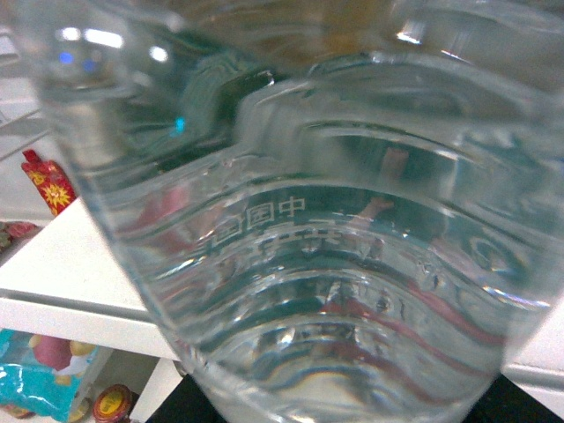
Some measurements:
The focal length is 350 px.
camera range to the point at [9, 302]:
0.281m
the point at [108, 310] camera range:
0.258m
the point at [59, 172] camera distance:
0.674m
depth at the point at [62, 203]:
0.707m
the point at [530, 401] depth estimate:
0.063m
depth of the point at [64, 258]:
0.306m
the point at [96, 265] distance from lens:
0.293m
